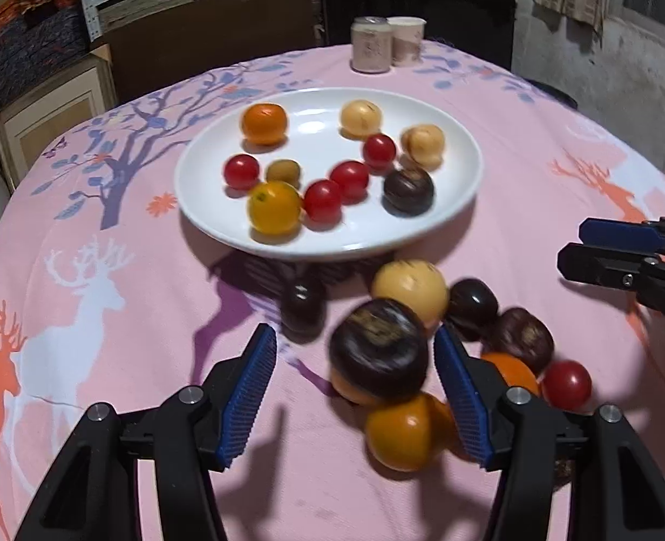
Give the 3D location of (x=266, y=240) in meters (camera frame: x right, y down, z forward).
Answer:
(-0.046, -0.020, 0.226)

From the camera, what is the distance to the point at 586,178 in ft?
0.874

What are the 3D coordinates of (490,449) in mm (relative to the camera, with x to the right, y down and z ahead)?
(36, 42, 62)

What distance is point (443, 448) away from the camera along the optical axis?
12.5 cm

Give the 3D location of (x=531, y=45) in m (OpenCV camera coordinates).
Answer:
(1.009, -1.142, 1.180)

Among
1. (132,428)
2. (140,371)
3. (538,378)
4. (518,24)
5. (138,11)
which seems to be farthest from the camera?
(518,24)

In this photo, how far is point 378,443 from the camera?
126 millimetres

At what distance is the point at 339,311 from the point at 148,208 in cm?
20.9

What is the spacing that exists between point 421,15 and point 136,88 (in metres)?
1.208

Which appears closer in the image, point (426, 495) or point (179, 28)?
point (426, 495)

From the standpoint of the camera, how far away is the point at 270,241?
0.226 metres

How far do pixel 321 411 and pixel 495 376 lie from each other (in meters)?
0.103

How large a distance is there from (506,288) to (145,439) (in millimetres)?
212

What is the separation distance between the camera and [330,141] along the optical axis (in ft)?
1.026

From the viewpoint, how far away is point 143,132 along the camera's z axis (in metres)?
0.384

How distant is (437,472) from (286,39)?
141.0cm

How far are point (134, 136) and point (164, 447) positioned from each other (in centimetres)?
45.3

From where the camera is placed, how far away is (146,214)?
0.883ft

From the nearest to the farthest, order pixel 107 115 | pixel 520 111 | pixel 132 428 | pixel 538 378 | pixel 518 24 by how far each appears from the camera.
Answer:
1. pixel 132 428
2. pixel 538 378
3. pixel 520 111
4. pixel 107 115
5. pixel 518 24

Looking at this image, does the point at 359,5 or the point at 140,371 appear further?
the point at 359,5

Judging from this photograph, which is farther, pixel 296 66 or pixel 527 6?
pixel 527 6

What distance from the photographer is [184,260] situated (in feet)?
0.760

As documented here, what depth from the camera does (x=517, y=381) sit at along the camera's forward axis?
0.124 meters
